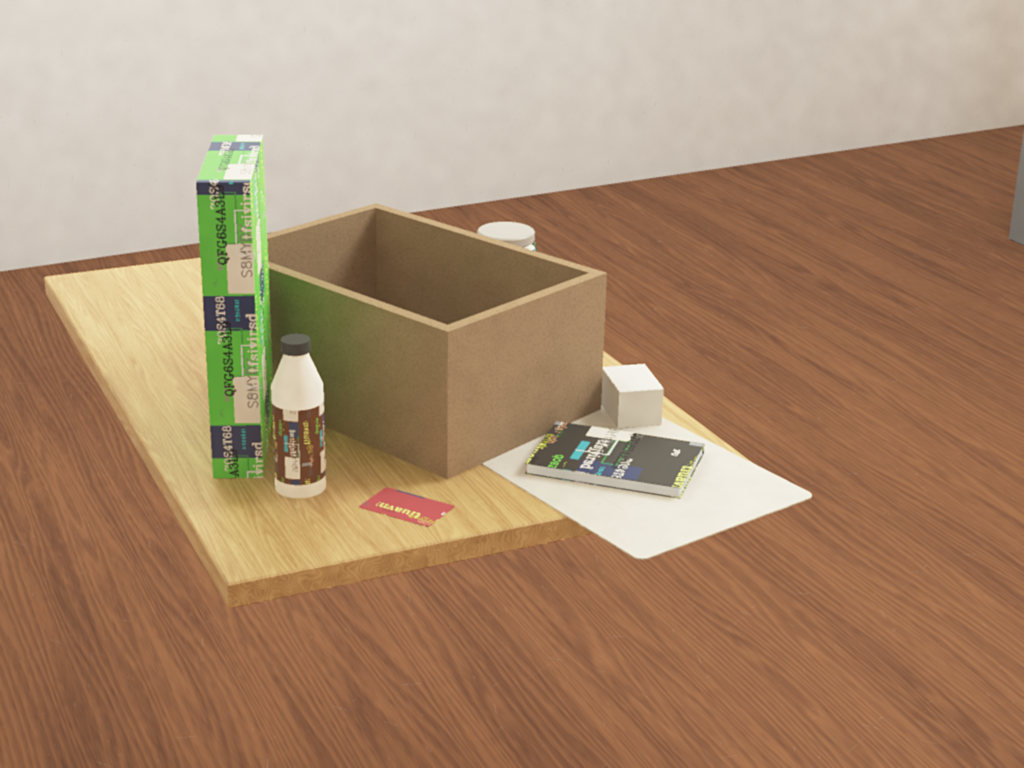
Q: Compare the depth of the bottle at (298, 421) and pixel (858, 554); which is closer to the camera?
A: The bottle at (298, 421)
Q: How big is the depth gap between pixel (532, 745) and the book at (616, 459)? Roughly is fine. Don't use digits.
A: Seventy-eight centimetres
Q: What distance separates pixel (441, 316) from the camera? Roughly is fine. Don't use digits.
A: Two hundred ten centimetres
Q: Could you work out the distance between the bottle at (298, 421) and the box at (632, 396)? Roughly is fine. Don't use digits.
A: Forty-one centimetres
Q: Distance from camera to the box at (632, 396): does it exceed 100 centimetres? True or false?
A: True
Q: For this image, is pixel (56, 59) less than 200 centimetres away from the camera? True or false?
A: False
